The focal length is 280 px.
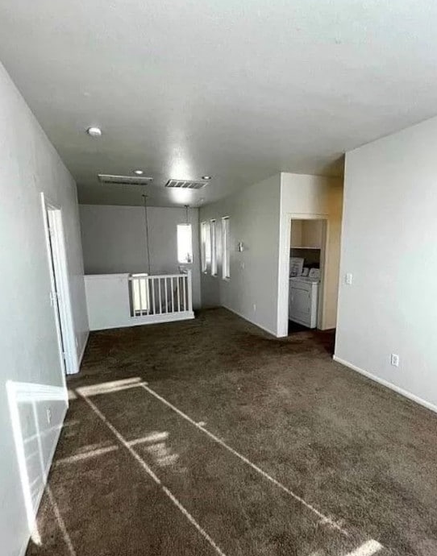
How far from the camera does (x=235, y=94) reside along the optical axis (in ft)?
6.52

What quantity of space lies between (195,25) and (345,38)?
0.77 meters

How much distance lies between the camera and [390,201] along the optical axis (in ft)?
9.36

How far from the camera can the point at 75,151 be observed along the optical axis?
3.17m

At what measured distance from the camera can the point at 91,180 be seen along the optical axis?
463 centimetres

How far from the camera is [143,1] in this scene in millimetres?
1209

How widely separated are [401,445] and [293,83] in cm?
274

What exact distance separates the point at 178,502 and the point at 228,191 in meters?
4.93

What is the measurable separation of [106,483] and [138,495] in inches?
10.0

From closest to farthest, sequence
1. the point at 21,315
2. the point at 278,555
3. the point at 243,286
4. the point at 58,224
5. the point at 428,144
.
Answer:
the point at 278,555 < the point at 21,315 < the point at 428,144 < the point at 58,224 < the point at 243,286

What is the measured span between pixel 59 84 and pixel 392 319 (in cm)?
349

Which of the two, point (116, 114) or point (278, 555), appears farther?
point (116, 114)

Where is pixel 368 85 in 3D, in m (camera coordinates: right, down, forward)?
(1.01, -1.30, 1.89)

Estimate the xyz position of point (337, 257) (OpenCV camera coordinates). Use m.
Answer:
(2.02, -0.35, 4.80)

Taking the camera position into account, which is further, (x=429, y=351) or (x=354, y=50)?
(x=429, y=351)

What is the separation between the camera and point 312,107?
2194 mm

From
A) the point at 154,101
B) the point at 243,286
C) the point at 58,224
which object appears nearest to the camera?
the point at 154,101

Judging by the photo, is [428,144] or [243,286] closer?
[428,144]

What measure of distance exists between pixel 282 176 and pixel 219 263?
316 cm

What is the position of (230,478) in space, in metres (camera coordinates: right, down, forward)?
(0.08, 1.32, 1.87)

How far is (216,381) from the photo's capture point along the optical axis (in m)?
3.17

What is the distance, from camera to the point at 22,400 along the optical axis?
1591 millimetres

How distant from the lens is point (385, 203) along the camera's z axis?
2.90 m
